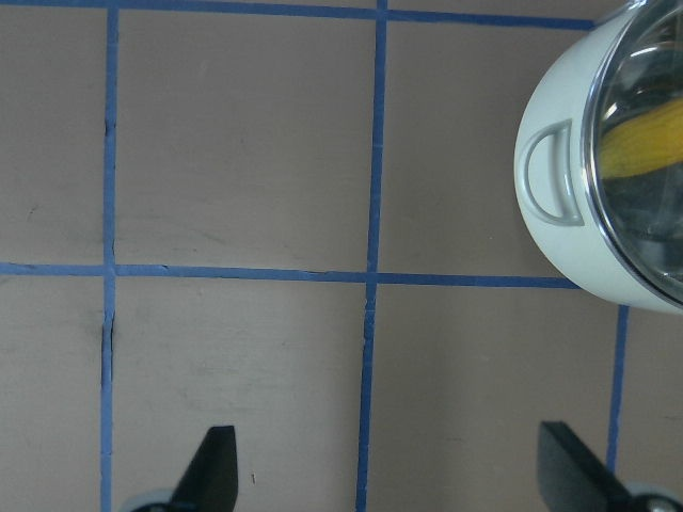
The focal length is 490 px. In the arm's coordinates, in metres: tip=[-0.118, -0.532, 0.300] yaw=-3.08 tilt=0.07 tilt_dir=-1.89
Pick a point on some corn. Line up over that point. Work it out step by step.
Corn: at (646, 144)
Going straight down, the gripper lands at: (350, 305)
Offset right in the picture ≈ 0.219 m
Offset up in the picture ≈ 0.130 m
Picture right, in the arm's axes = (cos(yaw), sin(yaw)) = (cos(-3.08), sin(-3.08)) = (-0.998, -0.062)
Picture up, in the arm's axes = (-sin(yaw), cos(yaw)) = (0.062, -0.998)
Move = offset right * picture right + offset up * picture up = 0.219 * (-0.998, -0.062) + 0.130 * (0.062, -0.998) = (-0.211, -0.143) m
New position = tip + move = (-0.118, -0.532) + (-0.211, -0.143) = (-0.329, -0.675) m
Length of the move = sqrt((-0.211)^2 + (-0.143)^2) = 0.255 m
Lined up before moving (within 0.02 m)? 0.255 >= 0.02, so no
